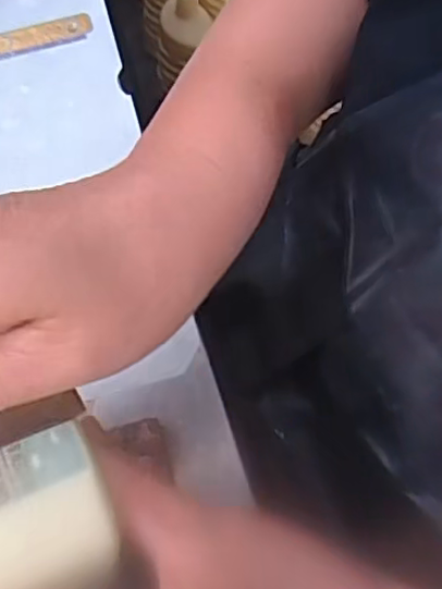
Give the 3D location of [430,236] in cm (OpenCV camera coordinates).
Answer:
(7.1, -2.1, 24.0)

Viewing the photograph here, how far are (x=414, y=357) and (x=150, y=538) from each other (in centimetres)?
10.9

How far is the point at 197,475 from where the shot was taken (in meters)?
0.353

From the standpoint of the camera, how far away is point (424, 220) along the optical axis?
9.50 inches

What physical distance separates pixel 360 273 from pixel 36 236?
0.432 feet

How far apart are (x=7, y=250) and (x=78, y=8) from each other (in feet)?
1.095

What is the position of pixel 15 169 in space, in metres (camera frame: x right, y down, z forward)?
(-0.127, -0.078, 0.418)

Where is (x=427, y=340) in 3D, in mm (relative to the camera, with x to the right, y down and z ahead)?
(72, 14, 254)

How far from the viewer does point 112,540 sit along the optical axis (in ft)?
0.768

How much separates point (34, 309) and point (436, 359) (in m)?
0.142

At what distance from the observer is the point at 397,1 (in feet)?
0.820

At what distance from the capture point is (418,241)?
244mm

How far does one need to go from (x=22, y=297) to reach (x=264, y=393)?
235mm

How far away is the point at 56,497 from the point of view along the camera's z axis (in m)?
0.231

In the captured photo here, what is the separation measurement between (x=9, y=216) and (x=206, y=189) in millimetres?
62

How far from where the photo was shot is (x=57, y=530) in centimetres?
23.0

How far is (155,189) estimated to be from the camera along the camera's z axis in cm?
21.5

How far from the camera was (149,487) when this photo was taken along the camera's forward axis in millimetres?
250
